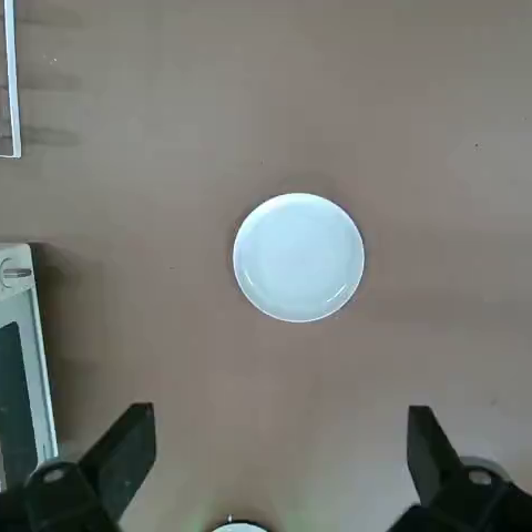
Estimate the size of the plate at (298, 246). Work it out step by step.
Physical size ≈ 18.6 cm
Opposite edges: (233, 257), (364, 257)
Size in pixels = 364 − 233 = 131 px
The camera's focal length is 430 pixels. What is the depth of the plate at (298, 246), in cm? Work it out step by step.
Distance = focal length × physical size / size in pixels = 430 × 18.6 / 131 = 61.1 cm
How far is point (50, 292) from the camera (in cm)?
63.7
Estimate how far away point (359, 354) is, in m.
0.66
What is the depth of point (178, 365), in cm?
66.4
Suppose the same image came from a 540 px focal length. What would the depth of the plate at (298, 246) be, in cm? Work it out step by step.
Distance = focal length × physical size / size in pixels = 540 × 18.6 / 131 = 76.7 cm
